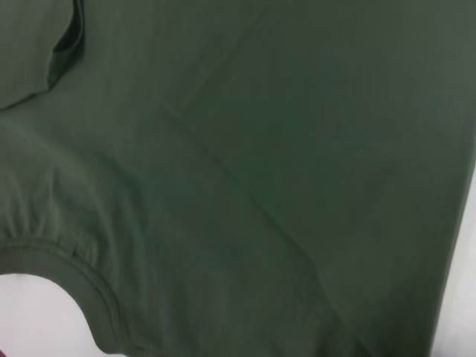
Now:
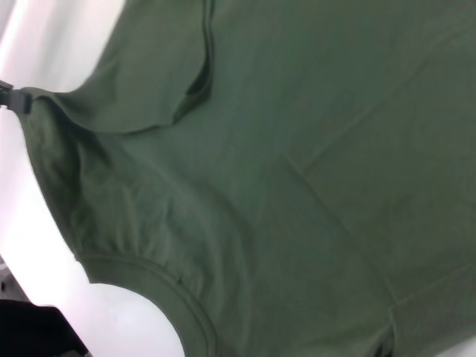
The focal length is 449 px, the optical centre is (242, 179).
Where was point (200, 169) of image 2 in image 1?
[81, 132]
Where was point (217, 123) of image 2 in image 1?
[92, 79]
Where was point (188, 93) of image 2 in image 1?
[56, 50]
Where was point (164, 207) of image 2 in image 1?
[50, 179]
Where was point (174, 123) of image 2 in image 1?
[50, 88]
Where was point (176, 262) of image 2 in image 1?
[69, 234]
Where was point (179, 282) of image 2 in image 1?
[74, 254]
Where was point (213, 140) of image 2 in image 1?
[91, 99]
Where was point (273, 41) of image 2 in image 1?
out of view
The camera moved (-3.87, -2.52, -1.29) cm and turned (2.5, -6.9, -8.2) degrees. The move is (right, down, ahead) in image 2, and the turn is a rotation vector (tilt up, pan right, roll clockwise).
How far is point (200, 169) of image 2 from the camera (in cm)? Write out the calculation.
Match in image 1: (81, 132)
Lens distortion: small
Without the rotation = (81, 132) rotated by (-2.5, 6.9, 8.2) degrees = (147, 135)
Parallax in x = 147 - 200 = -53 px
Pixels from centre = 147 - 242 = -95 px
Depth = (focal length * move right - pixels from centre * move ahead) / parallax = (449 * (-3.87) - (-95) * (-1.29)) / (-53) = (-1737.63 - 122.55) / (-53) = -1860.18 / (-53) = 35.1 cm
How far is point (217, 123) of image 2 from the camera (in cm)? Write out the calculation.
Match in image 1: (92, 79)
Lens distortion: small
Without the rotation = (92, 79) rotated by (-2.5, 6.9, 8.2) degrees = (165, 86)
Parallax in x = 165 - 217 = -52 px
Pixels from centre = 165 - 242 = -77 px
Depth = (focal length * move right - pixels from centre * move ahead) / parallax = (449 * (-3.87) - (-77) * (-1.29)) / (-52) = (-1737.63 - 99.33) / (-52) = -1836.96 / (-52) = 35.3 cm
